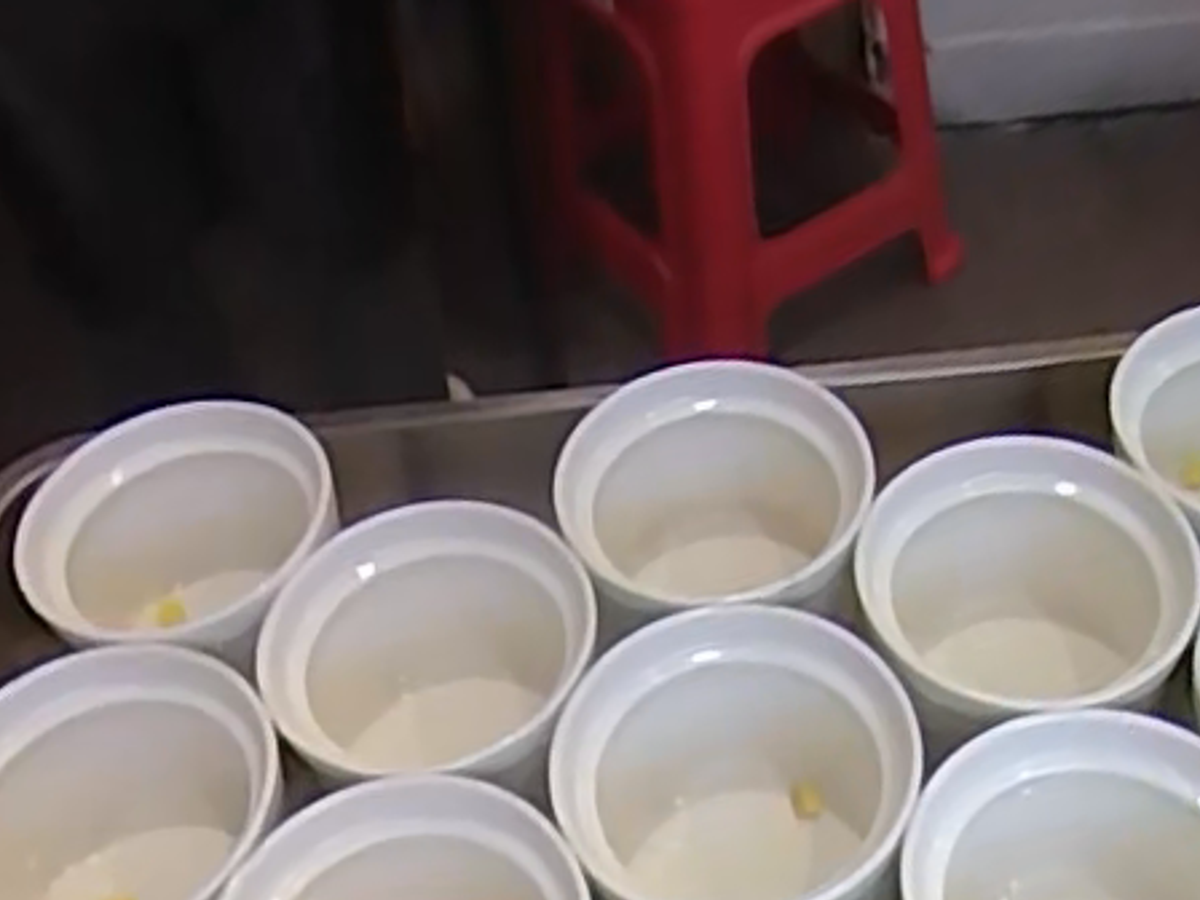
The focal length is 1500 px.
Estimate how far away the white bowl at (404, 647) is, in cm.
45.7
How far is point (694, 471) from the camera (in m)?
0.456
